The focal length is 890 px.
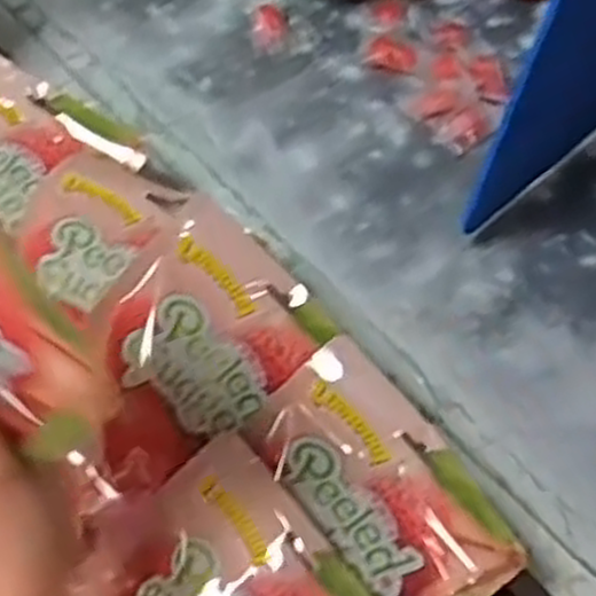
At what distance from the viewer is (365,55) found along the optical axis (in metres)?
0.70

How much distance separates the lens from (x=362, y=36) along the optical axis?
71.3 cm

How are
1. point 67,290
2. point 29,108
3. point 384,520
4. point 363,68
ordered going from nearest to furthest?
point 384,520, point 67,290, point 29,108, point 363,68

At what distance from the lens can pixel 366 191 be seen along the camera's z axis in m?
0.64

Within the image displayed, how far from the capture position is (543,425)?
541 millimetres

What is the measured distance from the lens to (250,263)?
50.3 centimetres

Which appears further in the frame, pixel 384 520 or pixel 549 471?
pixel 549 471

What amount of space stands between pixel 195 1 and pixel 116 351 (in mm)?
370

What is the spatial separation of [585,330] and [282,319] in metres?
0.21

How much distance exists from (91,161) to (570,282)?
323mm

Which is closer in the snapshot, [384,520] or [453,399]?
[384,520]

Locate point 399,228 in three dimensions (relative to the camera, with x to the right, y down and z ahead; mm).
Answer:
(68, -46, 616)

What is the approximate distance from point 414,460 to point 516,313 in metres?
0.16

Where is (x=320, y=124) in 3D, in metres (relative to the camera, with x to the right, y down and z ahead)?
(0.015, -0.127, 0.677)

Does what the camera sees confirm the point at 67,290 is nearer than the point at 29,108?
Yes

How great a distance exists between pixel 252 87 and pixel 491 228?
216 mm

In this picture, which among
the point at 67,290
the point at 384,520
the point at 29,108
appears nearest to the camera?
the point at 384,520

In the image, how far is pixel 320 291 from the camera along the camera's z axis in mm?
595

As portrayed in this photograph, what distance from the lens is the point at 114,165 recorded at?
1.889 feet

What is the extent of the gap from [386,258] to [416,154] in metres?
0.10

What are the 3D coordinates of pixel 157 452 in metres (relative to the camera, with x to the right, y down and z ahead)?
(-0.078, 0.085, 0.478)

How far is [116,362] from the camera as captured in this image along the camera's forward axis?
19.47 inches

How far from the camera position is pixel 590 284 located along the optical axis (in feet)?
1.97
